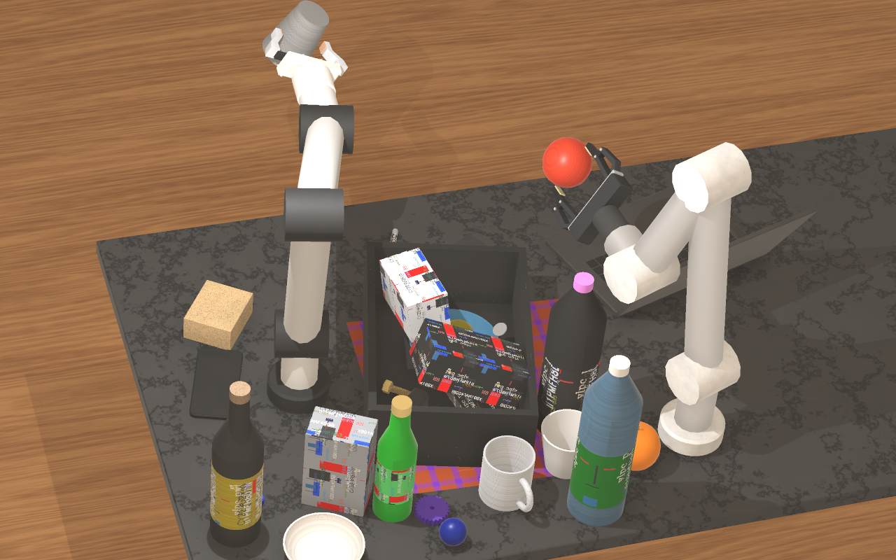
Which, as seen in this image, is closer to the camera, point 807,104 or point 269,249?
point 269,249

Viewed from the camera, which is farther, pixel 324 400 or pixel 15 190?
pixel 15 190

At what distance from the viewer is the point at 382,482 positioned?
3903 millimetres

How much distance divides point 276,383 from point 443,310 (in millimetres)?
287

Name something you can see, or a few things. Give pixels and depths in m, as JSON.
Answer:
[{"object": "bolt", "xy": [393, 388], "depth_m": 4.139}, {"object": "box", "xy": [469, 364], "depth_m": 4.000}]

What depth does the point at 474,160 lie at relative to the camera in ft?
18.958

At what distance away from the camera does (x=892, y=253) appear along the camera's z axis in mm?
4495

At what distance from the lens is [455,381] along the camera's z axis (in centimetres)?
401.2

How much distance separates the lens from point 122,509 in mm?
4951

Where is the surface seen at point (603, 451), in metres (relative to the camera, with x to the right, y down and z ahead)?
(0.230, 0.255, 3.869)

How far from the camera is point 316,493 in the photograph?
3.945 meters

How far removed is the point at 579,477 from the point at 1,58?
8.054 feet

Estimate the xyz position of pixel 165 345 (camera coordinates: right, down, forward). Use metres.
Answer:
(-0.455, 0.105, 4.192)

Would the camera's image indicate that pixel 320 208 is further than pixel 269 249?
No

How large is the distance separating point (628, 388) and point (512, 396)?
0.926ft

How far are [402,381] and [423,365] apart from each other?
16.8 cm

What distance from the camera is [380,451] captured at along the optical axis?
386.9 centimetres

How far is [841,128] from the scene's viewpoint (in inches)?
234.78
